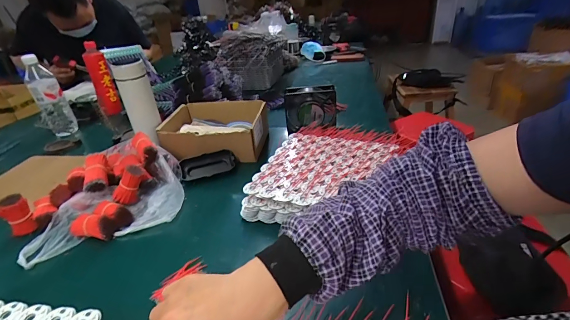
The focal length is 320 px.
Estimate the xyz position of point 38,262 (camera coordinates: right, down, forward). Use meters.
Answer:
(-0.373, 0.155, 0.487)

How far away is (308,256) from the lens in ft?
0.958

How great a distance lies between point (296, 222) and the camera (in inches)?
12.27

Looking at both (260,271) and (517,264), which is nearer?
(260,271)

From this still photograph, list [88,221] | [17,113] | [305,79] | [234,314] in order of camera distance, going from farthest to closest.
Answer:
[17,113], [305,79], [88,221], [234,314]

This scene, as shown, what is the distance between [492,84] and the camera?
234.3cm

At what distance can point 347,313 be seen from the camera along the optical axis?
37.3 cm

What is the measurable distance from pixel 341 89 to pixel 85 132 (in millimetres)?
882

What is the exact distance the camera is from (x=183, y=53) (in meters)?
1.893

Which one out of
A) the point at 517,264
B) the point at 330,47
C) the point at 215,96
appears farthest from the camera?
the point at 330,47

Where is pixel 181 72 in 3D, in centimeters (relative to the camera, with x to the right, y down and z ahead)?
(-46.0, -39.0, 142.4)

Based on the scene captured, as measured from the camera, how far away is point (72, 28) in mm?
1196

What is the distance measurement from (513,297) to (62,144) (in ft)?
3.533

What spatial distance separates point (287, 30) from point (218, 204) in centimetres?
144.7

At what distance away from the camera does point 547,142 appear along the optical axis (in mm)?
257

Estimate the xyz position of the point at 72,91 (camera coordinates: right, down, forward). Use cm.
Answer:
(-76.8, -24.9, 116.4)

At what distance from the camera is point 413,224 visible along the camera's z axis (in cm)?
32.8

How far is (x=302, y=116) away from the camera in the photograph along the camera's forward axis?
2.523 ft

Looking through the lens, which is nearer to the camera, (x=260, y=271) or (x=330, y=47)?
(x=260, y=271)

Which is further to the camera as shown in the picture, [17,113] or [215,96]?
[17,113]

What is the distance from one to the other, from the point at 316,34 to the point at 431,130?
184.7 cm

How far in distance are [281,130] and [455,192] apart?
1.874 ft

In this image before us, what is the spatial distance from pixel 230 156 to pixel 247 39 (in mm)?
585
